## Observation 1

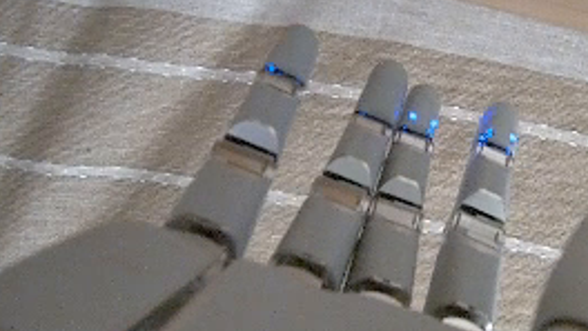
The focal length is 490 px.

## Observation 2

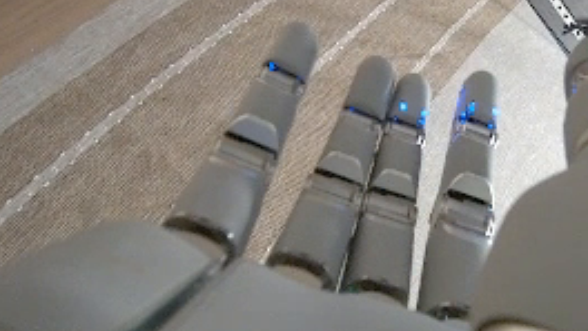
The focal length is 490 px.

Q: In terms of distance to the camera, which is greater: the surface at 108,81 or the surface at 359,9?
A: the surface at 359,9
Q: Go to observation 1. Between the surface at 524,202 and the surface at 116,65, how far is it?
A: ~43.4 cm
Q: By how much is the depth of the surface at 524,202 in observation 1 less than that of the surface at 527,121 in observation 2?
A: 45.6 cm
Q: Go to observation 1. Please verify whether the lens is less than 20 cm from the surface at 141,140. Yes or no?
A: no
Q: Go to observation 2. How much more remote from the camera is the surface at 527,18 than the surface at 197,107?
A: ~35.3 cm
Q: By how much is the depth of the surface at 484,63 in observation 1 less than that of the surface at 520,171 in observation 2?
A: 38.8 cm
